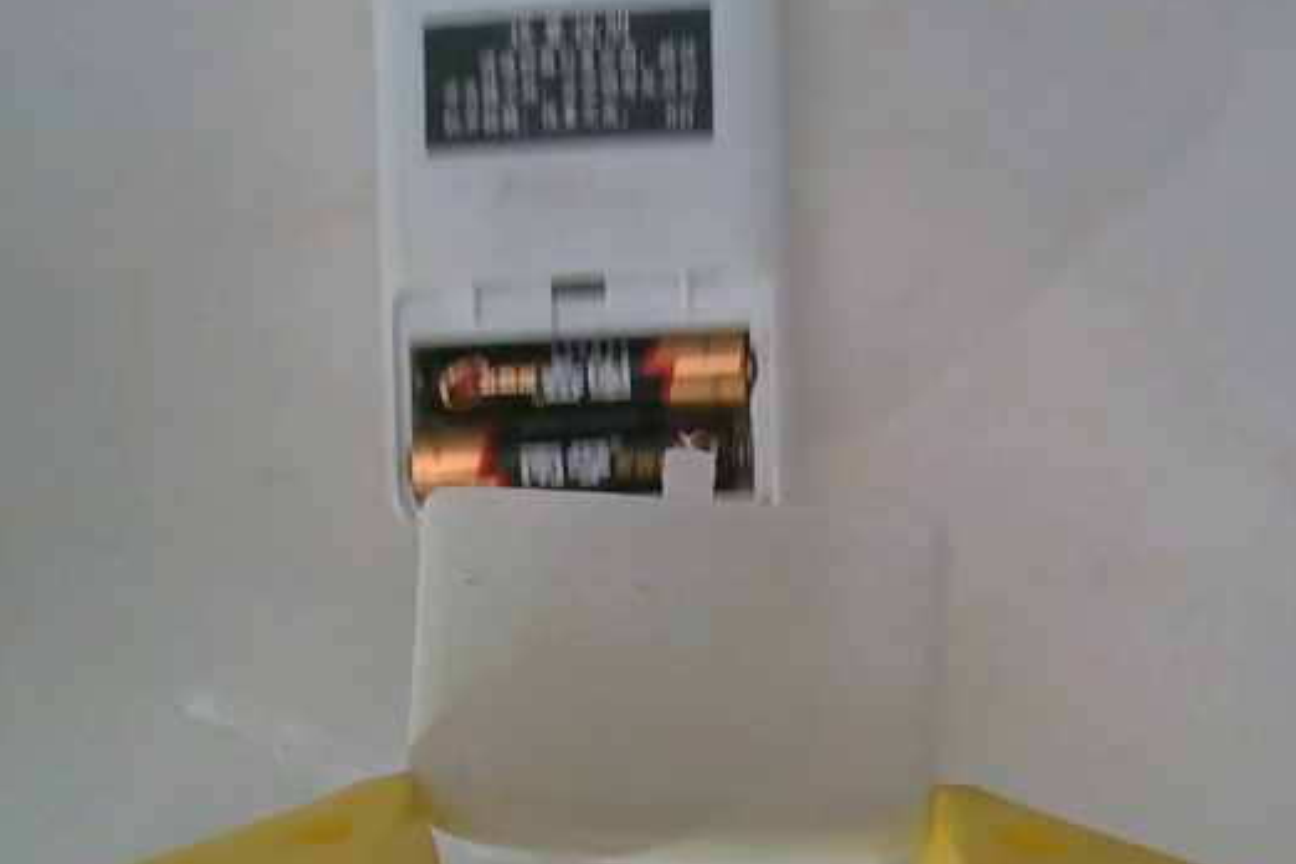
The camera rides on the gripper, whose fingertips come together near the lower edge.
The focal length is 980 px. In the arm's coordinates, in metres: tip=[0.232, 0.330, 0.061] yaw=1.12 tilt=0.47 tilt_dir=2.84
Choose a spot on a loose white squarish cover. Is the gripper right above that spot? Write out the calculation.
Loose white squarish cover: pixel (676, 661)
Where the gripper would land: (679, 835)
Gap right in the image ≈ 0.000 m
Gap up in the image ≈ 0.018 m
Image right, in the arm's axes = (cos(yaw), sin(yaw)) = (cos(1.12), sin(1.12)) = (0.436, 0.900)
Image up, in the arm's axes = (-sin(yaw), cos(yaw)) = (-0.900, 0.436)
Move = gap right · image right + gap up · image up = 0.000 · (0.436, 0.900) + 0.018 · (-0.900, 0.436) = (-0.016, 0.008) m
Target = tip + move = (0.232, 0.330) + (-0.016, 0.008) = (0.216, 0.338) m
Distance to move = √((-0.016)² + 0.008²) = 0.018 m
Lined up (within 0.02 m)? 0.018 < 0.02, so yes
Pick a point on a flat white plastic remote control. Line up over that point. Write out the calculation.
Flat white plastic remote control: pixel (579, 202)
Where the gripper would land: (679, 835)
Gap right in the image ≈ -0.016 m
Gap up in the image ≈ 0.069 m
Image right, in the arm's axes = (cos(yaw), sin(yaw)) = (cos(1.12), sin(1.12)) = (0.436, 0.900)
Image up, in the arm's axes = (-sin(yaw), cos(yaw)) = (-0.900, 0.436)
Move = gap right · image right + gap up · image up = -0.016 · (0.436, 0.900) + 0.069 · (-0.900, 0.436) = (-0.069, 0.016) m
Target = tip + move = (0.232, 0.330) + (-0.069, 0.016) = (0.163, 0.346) m
Distance to move = √((-0.069)² + 0.016²) = 0.071 m
Lined up before the move (within 0.02 m)? 0.071 ≥ 0.02, so no
